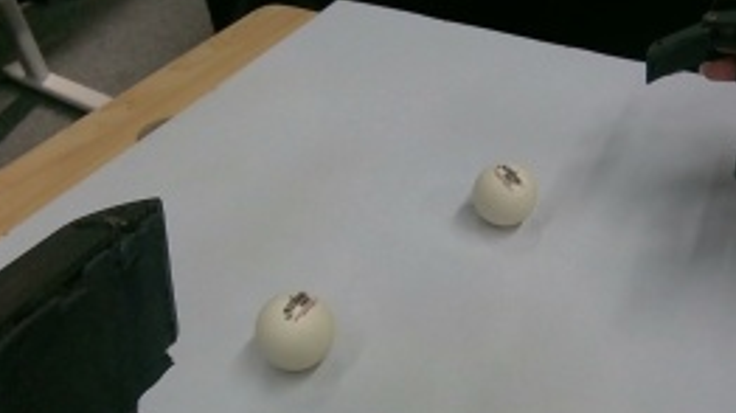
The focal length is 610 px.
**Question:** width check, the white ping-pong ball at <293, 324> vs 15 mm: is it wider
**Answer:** Yes.

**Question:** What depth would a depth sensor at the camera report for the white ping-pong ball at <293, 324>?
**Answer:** 296 mm.

